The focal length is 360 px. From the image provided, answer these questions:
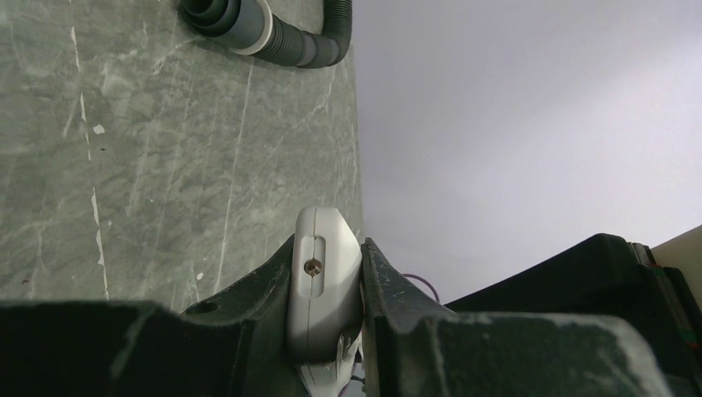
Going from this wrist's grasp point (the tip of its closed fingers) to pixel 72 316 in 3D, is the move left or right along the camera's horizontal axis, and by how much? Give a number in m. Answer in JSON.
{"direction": "left", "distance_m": 0.020}

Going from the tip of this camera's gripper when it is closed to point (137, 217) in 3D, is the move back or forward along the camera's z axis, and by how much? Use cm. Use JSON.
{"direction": "forward", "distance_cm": 10.4}

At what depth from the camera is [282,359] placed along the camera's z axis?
9.2 cm

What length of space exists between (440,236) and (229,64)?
22.87 inches

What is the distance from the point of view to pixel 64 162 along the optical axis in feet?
0.683

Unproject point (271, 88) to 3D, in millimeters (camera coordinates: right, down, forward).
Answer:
(-96, -138, 435)

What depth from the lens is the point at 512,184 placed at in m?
0.736

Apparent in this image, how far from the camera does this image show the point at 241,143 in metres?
0.376

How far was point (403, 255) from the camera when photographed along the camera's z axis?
0.819 metres

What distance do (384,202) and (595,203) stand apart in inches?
16.66

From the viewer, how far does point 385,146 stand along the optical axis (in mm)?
802

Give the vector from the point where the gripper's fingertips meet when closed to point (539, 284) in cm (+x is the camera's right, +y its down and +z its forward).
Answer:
(8.6, 1.8, 0.1)

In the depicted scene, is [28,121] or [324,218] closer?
[324,218]

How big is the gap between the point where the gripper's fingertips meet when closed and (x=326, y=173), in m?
0.458

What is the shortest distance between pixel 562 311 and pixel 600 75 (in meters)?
0.714

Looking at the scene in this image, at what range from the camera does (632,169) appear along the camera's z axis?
0.676 m

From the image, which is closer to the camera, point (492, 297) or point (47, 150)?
point (492, 297)

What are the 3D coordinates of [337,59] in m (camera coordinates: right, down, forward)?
(-0.020, -0.222, 0.558)

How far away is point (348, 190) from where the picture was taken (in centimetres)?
71.5

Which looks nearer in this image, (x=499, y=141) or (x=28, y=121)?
(x=28, y=121)

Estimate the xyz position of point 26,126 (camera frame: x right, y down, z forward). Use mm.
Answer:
(-175, -40, 191)

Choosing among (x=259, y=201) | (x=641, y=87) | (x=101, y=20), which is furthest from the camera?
(x=641, y=87)

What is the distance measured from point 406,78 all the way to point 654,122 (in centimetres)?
47.4

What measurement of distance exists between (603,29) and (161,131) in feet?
2.553

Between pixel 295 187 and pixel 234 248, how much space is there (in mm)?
150

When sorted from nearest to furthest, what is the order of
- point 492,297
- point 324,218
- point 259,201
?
point 324,218, point 492,297, point 259,201

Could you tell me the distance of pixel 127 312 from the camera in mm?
34
